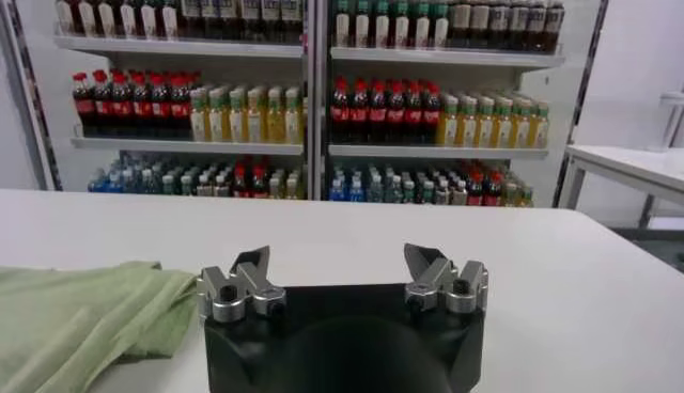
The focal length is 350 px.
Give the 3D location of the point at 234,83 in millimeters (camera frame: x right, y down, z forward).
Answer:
(-496, -508, 1554)

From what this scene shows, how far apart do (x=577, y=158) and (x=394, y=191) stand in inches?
24.60

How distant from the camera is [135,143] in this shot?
4.345 ft

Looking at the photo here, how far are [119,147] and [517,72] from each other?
170.5 centimetres

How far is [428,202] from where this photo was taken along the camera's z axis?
1411 millimetres

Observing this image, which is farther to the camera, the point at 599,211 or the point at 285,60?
the point at 599,211

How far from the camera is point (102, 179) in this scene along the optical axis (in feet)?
4.525

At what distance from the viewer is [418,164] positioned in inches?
63.06

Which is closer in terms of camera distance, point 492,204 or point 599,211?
point 492,204

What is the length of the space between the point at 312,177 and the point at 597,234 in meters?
0.951

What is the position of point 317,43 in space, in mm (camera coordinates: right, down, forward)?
(-95, -527, 1188)

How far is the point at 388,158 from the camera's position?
160.6cm

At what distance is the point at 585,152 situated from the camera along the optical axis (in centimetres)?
109.5

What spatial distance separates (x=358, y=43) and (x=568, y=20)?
770 mm

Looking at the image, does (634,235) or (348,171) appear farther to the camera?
(634,235)

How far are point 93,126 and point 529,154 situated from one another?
1.680 meters

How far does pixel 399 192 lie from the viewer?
139.4 centimetres

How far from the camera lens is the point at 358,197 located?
1406 mm

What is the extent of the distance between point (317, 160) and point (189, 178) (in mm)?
540

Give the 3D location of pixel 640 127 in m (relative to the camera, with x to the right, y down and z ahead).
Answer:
(1.587, -0.379, 1.867)

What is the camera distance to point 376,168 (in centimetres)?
158.6
